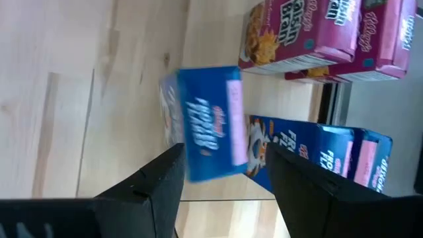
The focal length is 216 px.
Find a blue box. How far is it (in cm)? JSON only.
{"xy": [208, 122], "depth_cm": 13.1}
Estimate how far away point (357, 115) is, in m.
0.453
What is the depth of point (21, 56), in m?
0.231
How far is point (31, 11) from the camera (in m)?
0.231
